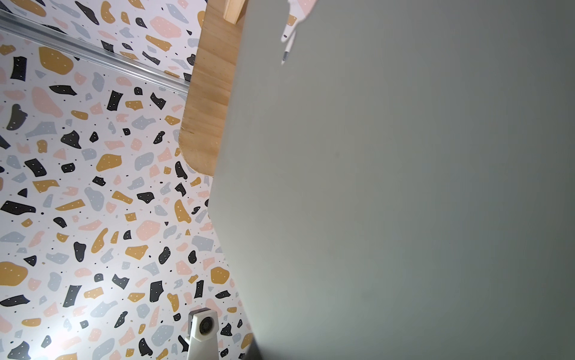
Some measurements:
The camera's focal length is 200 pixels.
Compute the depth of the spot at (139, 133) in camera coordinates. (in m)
0.590 metres

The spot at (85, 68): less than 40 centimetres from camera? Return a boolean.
False

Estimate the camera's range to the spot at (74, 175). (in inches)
21.1 inches

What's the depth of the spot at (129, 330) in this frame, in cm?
58.3 centimetres

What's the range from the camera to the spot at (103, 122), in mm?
554 millimetres

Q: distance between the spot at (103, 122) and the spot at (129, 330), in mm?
557 millimetres

